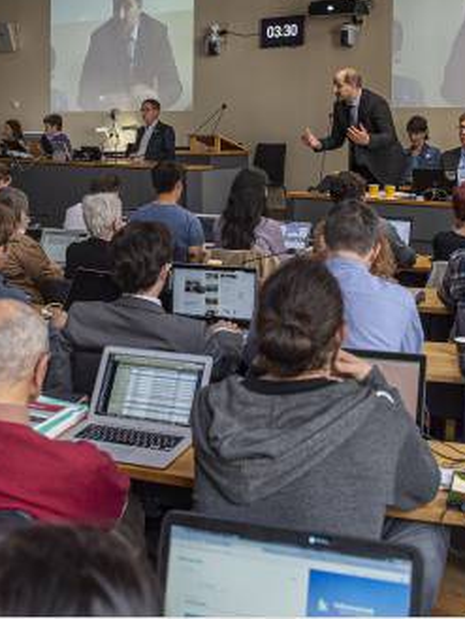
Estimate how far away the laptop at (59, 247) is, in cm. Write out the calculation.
Opposite edges: (81, 232), (56, 264)
True size: about 23.8 cm
Apparent size = sqrt((81 - 56)^2 + (264 - 232)^2) = 41 px
Focal length: about 1010 px
Distance from the camera = focal length * true size / apparent size = 1010 * 23.8 / 41 = 586.3 cm
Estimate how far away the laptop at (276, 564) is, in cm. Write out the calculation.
Opposite edges: (159, 562), (421, 567)
True size: about 39.9 cm
Apparent size = sqrt((421 - 159)^2 + (567 - 562)^2) = 262 px
Distance from the camera = focal length * true size / apparent size = 1010 * 39.9 / 262 = 153.8 cm
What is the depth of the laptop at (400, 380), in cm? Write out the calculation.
Opposite edges: (351, 350), (422, 428)
True size: about 29.8 cm
Apparent size = sqrt((422 - 351)^2 + (428 - 350)^2) = 105 px
Distance from the camera = focal length * true size / apparent size = 1010 * 29.8 / 105 = 286.6 cm
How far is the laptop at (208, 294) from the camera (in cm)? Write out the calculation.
Opposite edges: (169, 288), (256, 297)
True size: about 36.7 cm
Apparent size = sqrt((256 - 169)^2 + (297 - 288)^2) = 87 px
Distance from the camera = focal length * true size / apparent size = 1010 * 36.7 / 87 = 426.1 cm
